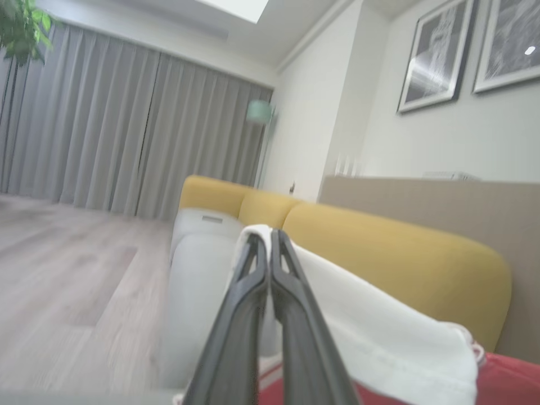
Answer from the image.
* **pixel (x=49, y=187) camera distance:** 123.1 inches
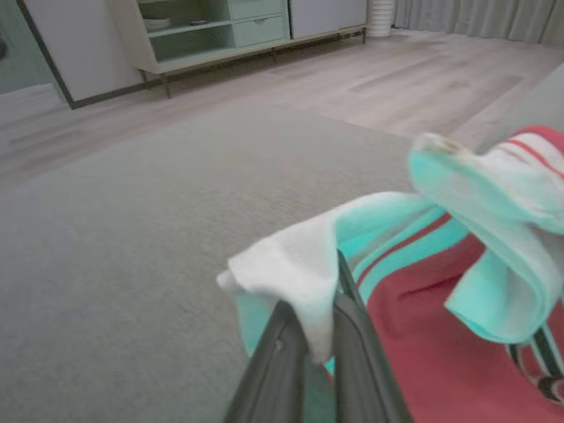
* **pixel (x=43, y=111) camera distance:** 75.5 inches
